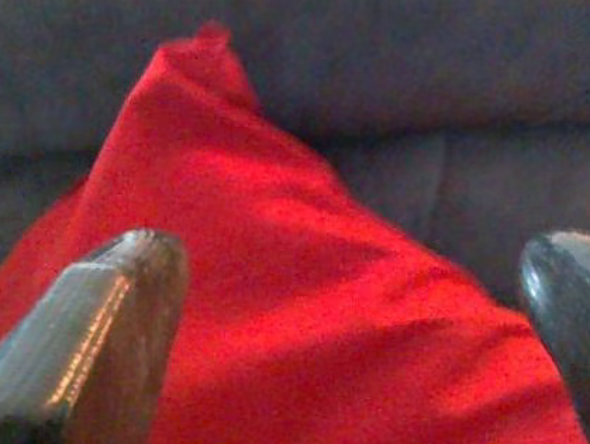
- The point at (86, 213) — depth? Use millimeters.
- 413 mm or so.
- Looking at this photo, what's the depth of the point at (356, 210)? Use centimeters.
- 43.9 cm from the camera.
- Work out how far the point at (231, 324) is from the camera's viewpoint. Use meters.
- I'd say 0.394 m.
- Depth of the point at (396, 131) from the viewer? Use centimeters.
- Its depth is about 50.1 cm.
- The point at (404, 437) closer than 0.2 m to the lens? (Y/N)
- N
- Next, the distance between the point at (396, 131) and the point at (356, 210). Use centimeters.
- Estimated: 10.3 cm.
